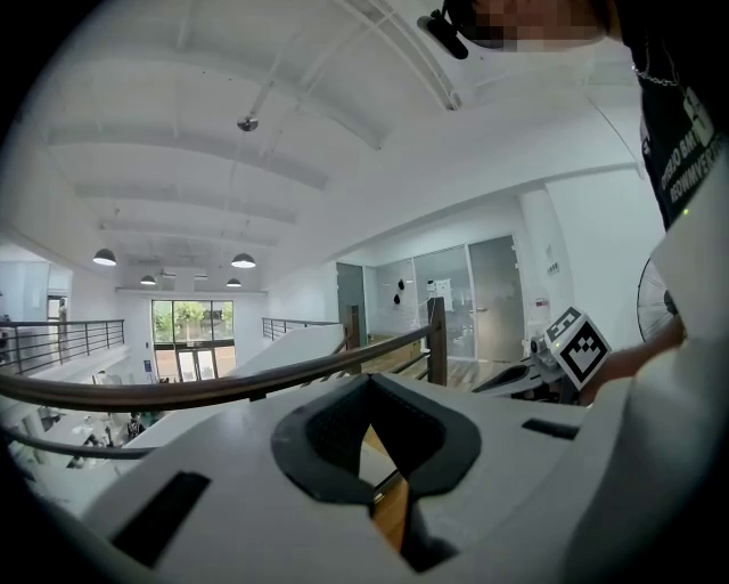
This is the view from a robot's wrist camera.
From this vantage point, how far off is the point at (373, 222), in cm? Approx. 236.1 cm
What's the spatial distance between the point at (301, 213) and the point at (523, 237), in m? Approx. 5.085 m
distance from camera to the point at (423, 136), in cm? Approx. 176.3 cm
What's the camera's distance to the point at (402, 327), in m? Approx. 4.478 m
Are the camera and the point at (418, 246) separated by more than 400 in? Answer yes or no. No
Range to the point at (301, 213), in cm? Approx. 412.9 cm
